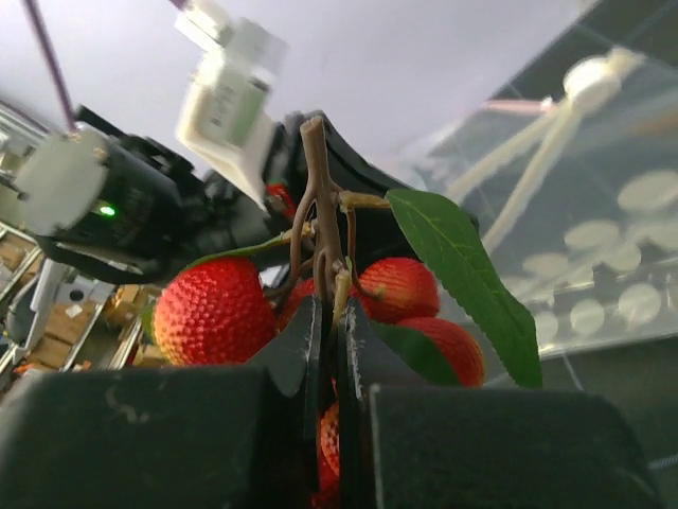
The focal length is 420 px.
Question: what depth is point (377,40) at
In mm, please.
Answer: 628 mm

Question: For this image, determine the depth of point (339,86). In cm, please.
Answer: 67.4 cm

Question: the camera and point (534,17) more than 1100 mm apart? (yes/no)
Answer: no

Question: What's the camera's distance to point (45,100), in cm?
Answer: 66.0 cm

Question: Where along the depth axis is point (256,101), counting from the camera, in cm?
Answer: 16.9 cm

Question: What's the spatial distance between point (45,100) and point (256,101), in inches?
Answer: 27.0 in

